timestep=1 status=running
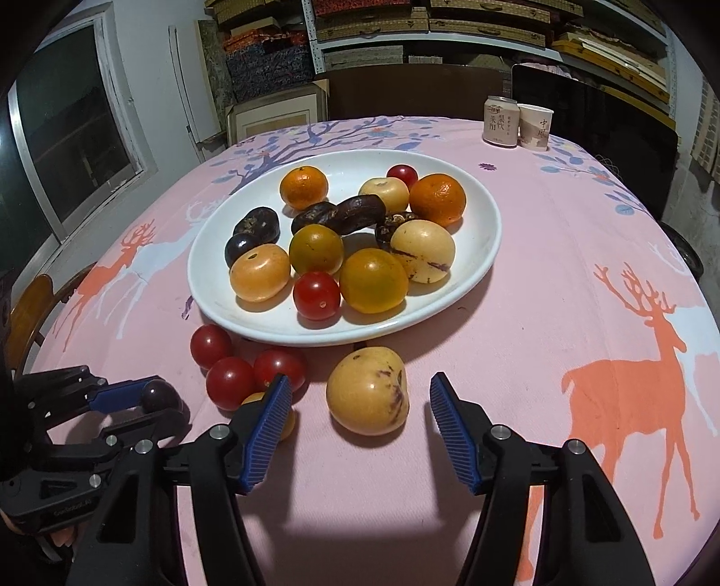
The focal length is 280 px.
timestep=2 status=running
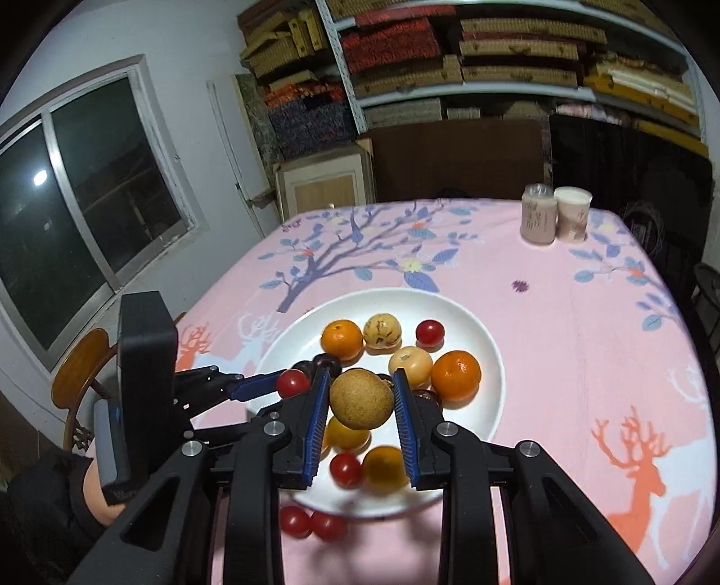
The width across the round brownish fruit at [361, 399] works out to 2.8 centimetres.
